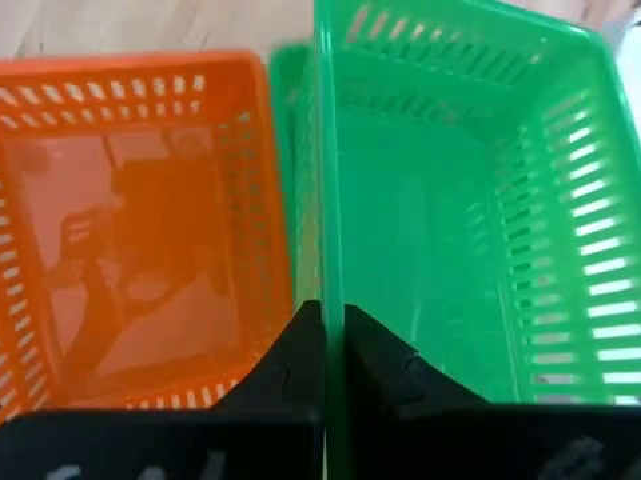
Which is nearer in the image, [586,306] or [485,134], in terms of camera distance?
[586,306]

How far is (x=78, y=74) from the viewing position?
134mm

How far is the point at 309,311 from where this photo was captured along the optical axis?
0.320 feet

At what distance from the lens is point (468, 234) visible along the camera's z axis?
8.15 inches

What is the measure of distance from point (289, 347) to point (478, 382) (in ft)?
0.47

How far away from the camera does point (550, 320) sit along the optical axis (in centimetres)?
18.7

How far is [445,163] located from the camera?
0.695 ft

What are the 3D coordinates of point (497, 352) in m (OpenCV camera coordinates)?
(0.078, 0.050, 0.198)

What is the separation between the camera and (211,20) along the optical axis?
1.074ft

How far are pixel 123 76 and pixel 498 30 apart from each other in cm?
14.0

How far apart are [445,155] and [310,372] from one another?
0.554ft

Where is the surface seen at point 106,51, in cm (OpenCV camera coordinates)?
(-15.7, -13.8, 30.4)

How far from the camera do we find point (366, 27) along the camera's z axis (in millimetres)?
162

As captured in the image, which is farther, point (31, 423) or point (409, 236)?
point (409, 236)

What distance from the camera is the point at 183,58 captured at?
0.14 metres

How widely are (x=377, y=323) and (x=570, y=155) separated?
0.14 meters

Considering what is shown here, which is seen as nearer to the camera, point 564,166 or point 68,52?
point 564,166

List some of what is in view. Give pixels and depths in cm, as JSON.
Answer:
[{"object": "green basket", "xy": [480, 214], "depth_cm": 21.2}]
